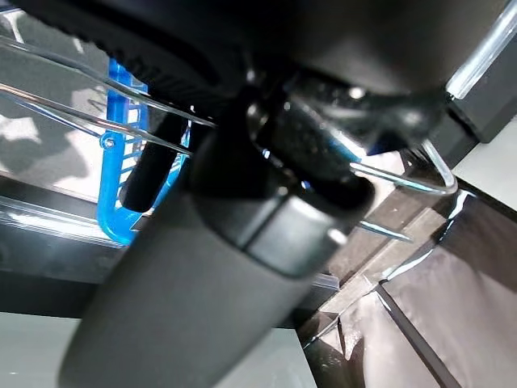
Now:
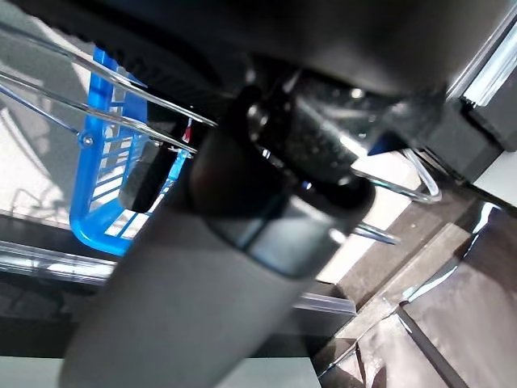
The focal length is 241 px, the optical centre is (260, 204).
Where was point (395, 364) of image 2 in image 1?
[372, 335]
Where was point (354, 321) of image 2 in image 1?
[337, 296]
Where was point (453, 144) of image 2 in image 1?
[433, 133]
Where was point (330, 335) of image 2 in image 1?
[315, 309]
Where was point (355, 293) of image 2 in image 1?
[339, 271]
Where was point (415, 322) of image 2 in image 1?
[392, 297]
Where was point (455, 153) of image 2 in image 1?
[434, 141]
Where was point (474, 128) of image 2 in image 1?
[452, 119]
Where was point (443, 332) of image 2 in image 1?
[416, 307]
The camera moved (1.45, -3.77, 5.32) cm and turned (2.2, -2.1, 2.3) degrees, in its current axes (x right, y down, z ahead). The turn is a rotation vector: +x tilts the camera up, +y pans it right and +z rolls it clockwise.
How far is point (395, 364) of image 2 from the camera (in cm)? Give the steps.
In image 1: (372, 335)
Lens distortion: small
Corrected for the turn = (372, 335) rotated by (-2.2, 2.1, -2.3) degrees = (391, 345)
Disparity in y = 345 - 364 = -19 px
Pixels from centre = 345 - 204 = 141 px
Depth = (focal length * move down - pixels from centre * move ahead) / disparity = (241 * (-3.77) - 141 * 5.32) / (-19) = (-908.57 - 750.12) / (-19) = -1658.69 / (-19) = 87.3 cm
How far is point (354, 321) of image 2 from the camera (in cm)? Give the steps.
In image 1: (337, 296)
Lens distortion: small
Corrected for the turn = (337, 296) rotated by (-2.2, 2.1, -2.3) degrees = (352, 305)
Disparity in y = 305 - 321 = -16 px
Pixels from centre = 305 - 204 = 101 px
Depth = (focal length * move down - pixels from centre * move ahead) / disparity = (241 * (-3.77) - 101 * 5.32) / (-16) = (-908.57 - 537.32) / (-16) = -1445.89 / (-16) = 90.4 cm
